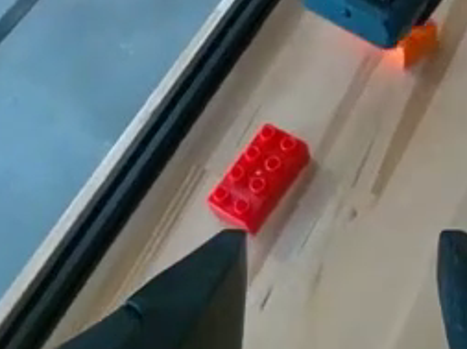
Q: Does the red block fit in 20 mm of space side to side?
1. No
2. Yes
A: 1. No
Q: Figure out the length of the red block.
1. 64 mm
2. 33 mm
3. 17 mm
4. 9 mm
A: 1. 64 mm
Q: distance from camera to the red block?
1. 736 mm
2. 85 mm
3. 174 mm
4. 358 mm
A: 4. 358 mm
